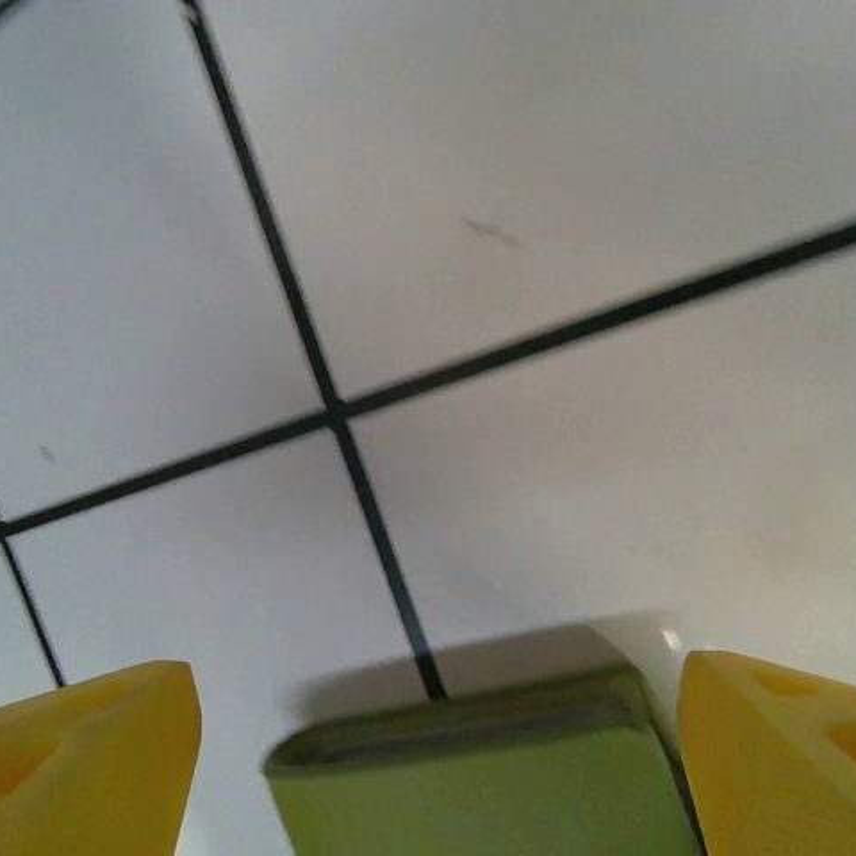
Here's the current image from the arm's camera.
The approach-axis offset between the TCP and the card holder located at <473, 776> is 1 centimetre.
